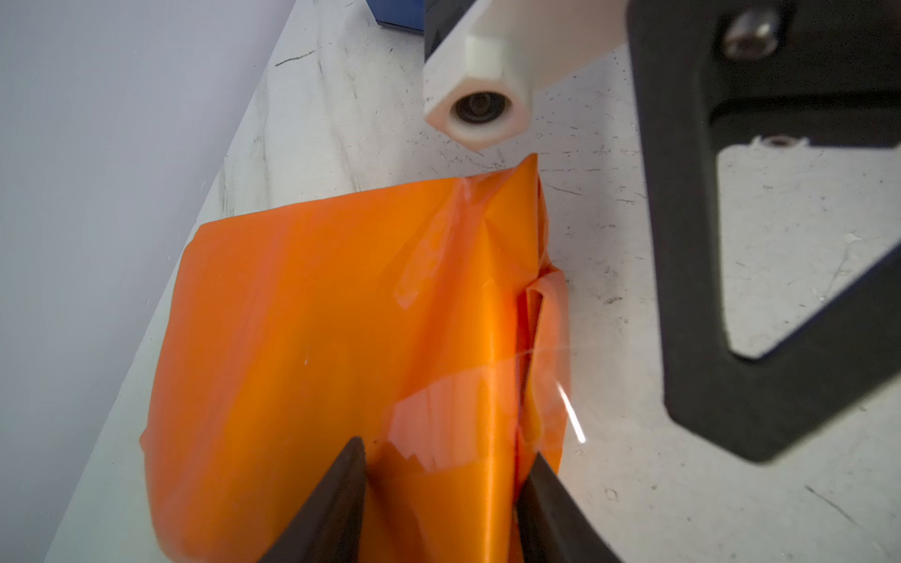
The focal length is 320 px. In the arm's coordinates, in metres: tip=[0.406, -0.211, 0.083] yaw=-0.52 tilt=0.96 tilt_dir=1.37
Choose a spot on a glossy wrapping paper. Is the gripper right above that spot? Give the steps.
Glossy wrapping paper: at (367, 315)
Where the gripper would land: (442, 457)
Error right in the picture ≈ -0.024 m
Error up in the picture ≈ 0.043 m
Picture right, in the arm's axes = (cos(yaw), sin(yaw)) = (cos(-0.52), sin(-0.52)) = (0.868, -0.497)
Picture up, in the arm's axes = (-sin(yaw), cos(yaw)) = (0.497, 0.868)
Move = error right * picture right + error up * picture up = -0.024 * (0.868, -0.497) + 0.043 * (0.497, 0.868) = (0.001, 0.049) m
Target = tip + move = (0.406, -0.211) + (0.001, 0.049) = (0.407, -0.162) m
Distance to move = sqrt(0.001^2 + 0.049^2) = 0.049 m
Lined up (within 0.02 m)? 0.049 >= 0.02, so no
